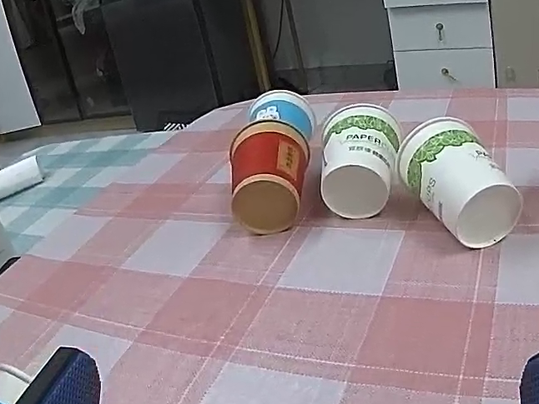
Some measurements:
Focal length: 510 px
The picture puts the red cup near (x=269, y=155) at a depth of 0.429 meters.
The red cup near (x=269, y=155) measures 0.061 meters across.
